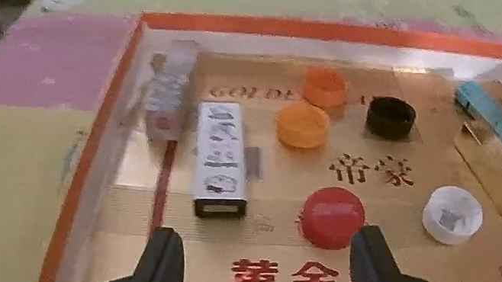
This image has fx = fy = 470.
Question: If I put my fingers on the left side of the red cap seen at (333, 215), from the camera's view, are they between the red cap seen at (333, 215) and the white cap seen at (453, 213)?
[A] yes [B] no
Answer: [B] no

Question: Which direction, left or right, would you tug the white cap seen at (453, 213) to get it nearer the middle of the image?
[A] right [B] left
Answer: [B] left

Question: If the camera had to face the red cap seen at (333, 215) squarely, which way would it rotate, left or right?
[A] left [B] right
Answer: [B] right

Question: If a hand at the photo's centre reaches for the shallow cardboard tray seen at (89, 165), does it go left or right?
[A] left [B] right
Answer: [A] left

